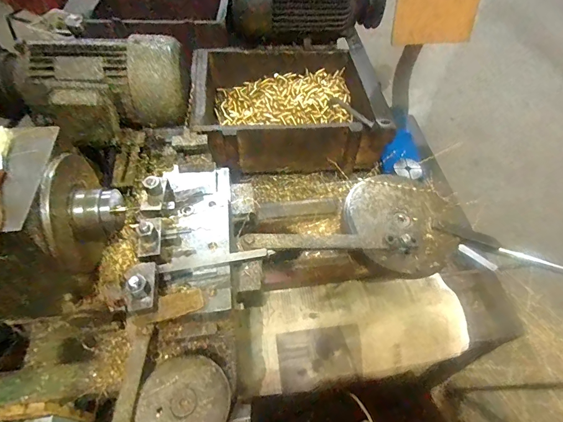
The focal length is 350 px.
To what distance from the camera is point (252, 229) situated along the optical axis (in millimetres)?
596

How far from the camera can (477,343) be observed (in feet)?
2.117

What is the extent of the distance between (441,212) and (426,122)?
1.810 metres

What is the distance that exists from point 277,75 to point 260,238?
0.553 meters

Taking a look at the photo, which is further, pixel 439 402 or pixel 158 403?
pixel 439 402

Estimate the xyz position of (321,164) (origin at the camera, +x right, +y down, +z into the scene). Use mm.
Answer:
(89, -103, 777)

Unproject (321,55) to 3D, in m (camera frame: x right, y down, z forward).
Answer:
(0.107, -0.414, 0.929)

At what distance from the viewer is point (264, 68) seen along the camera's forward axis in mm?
931

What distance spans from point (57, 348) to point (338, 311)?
46.6 centimetres

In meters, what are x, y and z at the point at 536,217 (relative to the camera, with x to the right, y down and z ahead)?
(1.287, 0.032, 1.710)

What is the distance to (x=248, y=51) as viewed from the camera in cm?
90.3

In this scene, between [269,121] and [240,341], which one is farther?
[269,121]

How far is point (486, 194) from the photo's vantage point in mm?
1795

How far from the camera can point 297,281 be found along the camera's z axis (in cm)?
53.0

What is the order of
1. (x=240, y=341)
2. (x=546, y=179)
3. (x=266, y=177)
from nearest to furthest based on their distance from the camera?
(x=240, y=341) < (x=266, y=177) < (x=546, y=179)

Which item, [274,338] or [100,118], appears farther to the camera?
[100,118]

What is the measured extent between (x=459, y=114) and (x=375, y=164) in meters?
1.867

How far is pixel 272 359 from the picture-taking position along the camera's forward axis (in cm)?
56.6

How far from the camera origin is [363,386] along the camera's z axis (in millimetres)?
660

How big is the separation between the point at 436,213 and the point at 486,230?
1.399 m

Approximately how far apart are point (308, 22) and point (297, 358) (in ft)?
2.552

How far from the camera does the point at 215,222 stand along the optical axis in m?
0.492

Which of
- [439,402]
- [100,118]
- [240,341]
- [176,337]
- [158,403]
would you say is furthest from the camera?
[439,402]
